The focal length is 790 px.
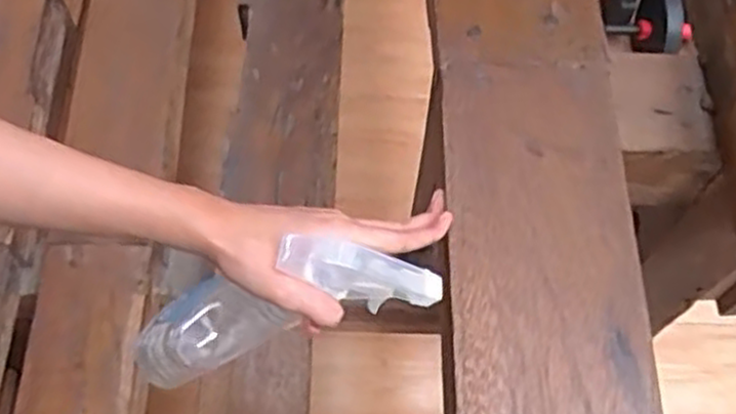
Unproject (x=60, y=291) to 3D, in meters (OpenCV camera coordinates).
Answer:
(-0.315, 0.087, 0.820)

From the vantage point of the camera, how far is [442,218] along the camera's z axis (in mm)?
476

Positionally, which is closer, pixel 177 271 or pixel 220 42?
pixel 177 271

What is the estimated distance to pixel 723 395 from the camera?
1.425 m

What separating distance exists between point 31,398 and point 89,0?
1.598ft

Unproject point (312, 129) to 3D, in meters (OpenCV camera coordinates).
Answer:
(-0.064, -0.089, 0.910)

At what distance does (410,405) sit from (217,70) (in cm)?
81.3

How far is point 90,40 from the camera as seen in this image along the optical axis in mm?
942

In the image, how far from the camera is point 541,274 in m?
0.470

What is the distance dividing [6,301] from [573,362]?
2.078 ft

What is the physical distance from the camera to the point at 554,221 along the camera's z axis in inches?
19.11

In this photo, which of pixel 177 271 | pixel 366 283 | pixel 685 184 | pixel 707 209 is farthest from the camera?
pixel 177 271

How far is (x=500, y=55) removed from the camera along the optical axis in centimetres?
53.5

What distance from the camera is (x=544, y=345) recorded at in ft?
1.478

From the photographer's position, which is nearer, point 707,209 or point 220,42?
point 707,209

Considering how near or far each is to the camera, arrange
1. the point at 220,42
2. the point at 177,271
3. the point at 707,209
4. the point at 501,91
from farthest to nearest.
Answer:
the point at 220,42
the point at 177,271
the point at 707,209
the point at 501,91

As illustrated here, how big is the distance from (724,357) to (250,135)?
100.8 centimetres

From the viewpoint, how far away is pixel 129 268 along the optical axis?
0.834 meters

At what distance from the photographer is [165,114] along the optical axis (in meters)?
0.904

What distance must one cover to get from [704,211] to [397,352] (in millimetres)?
840

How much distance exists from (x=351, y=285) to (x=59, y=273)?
1.654ft

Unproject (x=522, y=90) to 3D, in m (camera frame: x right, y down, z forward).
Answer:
(0.102, -0.077, 0.519)
